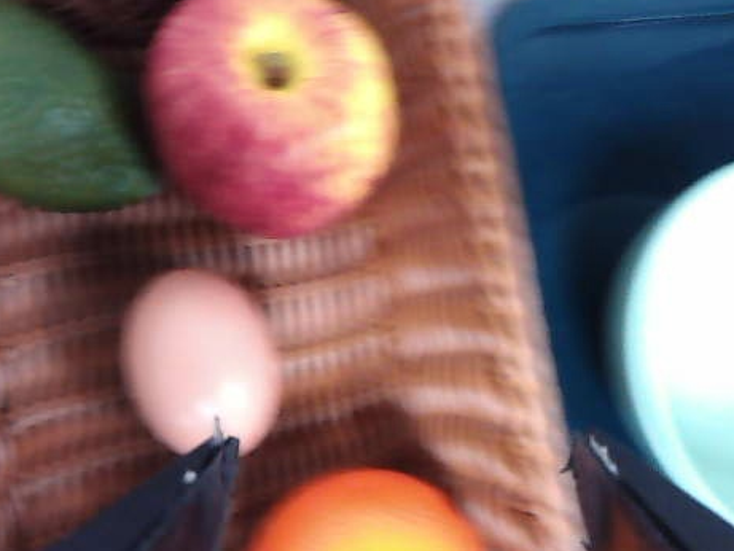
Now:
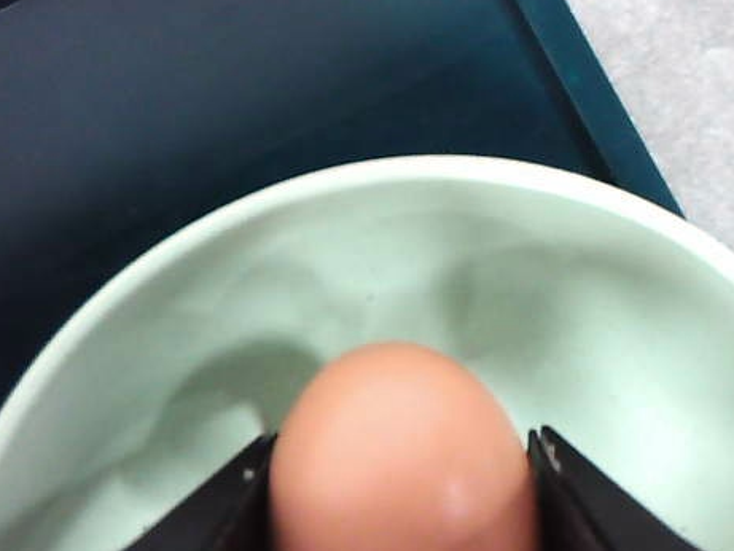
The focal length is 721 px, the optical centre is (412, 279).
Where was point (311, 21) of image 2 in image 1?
out of view
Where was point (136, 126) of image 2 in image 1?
[654, 104]
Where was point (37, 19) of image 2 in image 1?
[631, 37]
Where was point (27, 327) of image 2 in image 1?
[580, 176]
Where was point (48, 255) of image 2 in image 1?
[599, 147]
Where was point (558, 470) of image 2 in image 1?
on the gripper
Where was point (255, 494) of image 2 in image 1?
on the gripper
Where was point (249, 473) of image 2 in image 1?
on the gripper
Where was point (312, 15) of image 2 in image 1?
out of view
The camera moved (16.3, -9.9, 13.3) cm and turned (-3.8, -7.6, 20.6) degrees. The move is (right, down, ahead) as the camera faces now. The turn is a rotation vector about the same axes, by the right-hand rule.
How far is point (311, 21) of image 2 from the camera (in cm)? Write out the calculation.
Same point in image 1: out of view, so can't triangulate
Depth by eye: about 15.7 cm
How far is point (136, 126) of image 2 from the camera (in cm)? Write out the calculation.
Same point in image 1: (654, 104)
Lens distortion: small
With the camera's turn undone = (654, 104) rotated by (3.8, 7.6, -20.6) degrees = (677, -55)
Parallax in x = 677 - 136 = 541 px
Pixels from centre = 677 - 412 = 265 px
Depth = (focal length * move right - pixels from centre * move ahead) / parallax = (721 * 16.3 - 265 * 13.3) / 541 = (11752.3 - 3524.5) / 541 = 8227.8 / 541 = 15.2 cm
